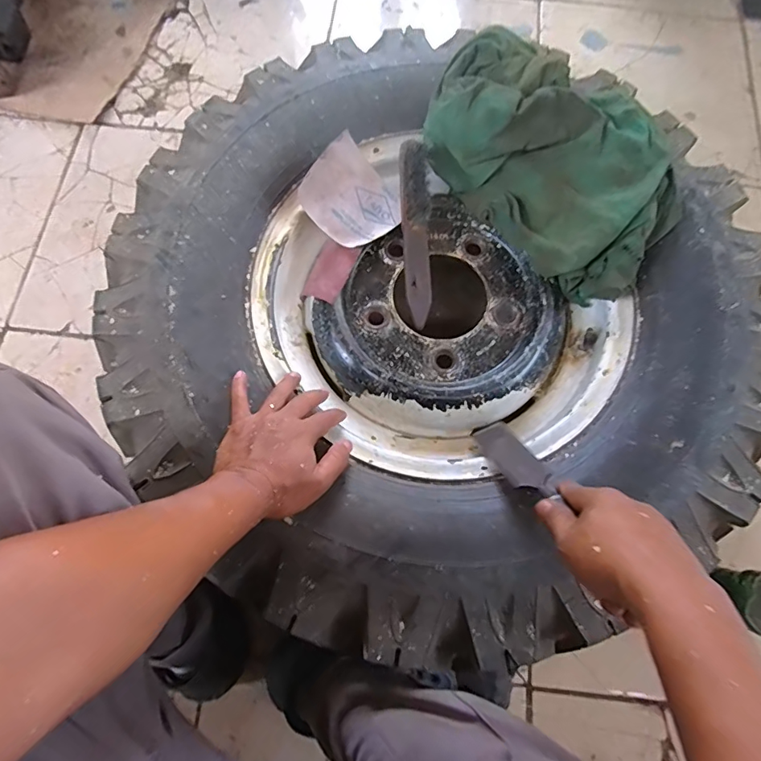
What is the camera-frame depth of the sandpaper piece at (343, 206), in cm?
56.1
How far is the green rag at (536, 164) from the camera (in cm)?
56.0
